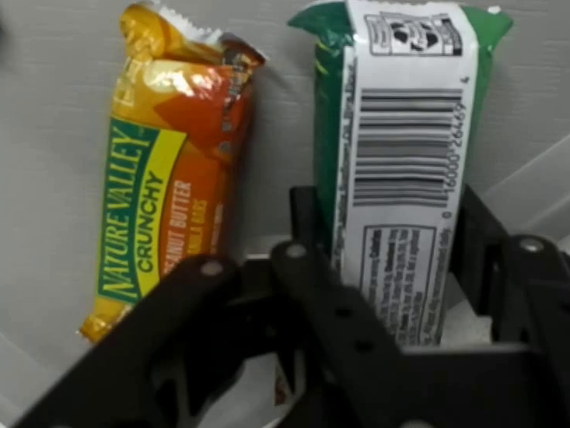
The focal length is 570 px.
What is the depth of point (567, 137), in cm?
18.5
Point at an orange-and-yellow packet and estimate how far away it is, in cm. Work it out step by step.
Position in the image: (180, 110)
Edges: (106, 169), (231, 185)
Span in pixels = √((231 − 106)² + (185 − 169)²) = 126 px
Physical span ≈ 3.9 cm
Depth = focal length × physical span ÷ span in pixels = 570 × 3.9 ÷ 126 = 17.6 cm
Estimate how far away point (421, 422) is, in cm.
7.1
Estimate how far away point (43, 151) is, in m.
0.202
